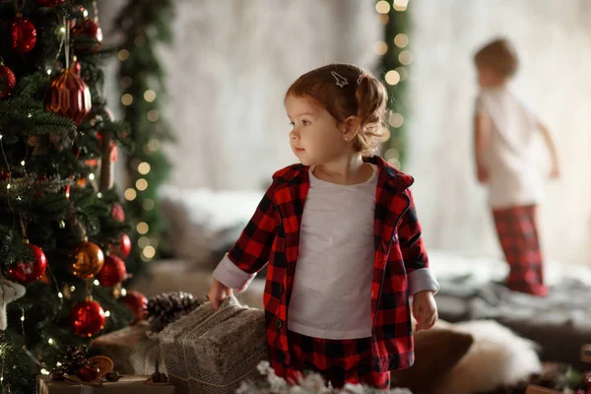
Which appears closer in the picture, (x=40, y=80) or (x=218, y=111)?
(x=40, y=80)

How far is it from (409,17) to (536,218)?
1.46 metres

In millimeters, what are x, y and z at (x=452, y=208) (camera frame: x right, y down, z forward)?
(1296, 93, 5500)

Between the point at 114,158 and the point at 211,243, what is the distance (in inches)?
63.4

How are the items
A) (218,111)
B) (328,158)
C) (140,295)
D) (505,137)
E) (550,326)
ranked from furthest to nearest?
(218,111), (505,137), (550,326), (140,295), (328,158)

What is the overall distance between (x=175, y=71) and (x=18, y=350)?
3.11 meters

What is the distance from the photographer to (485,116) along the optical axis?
3.74m

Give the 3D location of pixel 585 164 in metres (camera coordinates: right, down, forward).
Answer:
(2.23, -0.25, 5.14)

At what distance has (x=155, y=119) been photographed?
3920mm

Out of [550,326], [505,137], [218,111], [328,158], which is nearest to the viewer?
[328,158]

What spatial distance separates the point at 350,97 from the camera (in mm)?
1713

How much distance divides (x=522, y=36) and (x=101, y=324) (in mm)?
4202

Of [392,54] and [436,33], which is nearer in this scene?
[392,54]

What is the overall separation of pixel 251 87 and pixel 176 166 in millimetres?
881

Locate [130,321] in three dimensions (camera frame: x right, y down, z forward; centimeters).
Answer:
(-59, 44, 237)

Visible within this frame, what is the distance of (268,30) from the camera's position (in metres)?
5.12

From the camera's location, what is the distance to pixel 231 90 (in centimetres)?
496

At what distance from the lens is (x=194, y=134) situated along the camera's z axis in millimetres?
4793

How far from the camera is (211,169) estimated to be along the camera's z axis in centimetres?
493

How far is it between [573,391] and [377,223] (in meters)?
1.37

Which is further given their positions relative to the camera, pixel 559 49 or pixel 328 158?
pixel 559 49

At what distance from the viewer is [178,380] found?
1.79 meters

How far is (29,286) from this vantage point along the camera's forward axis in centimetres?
207
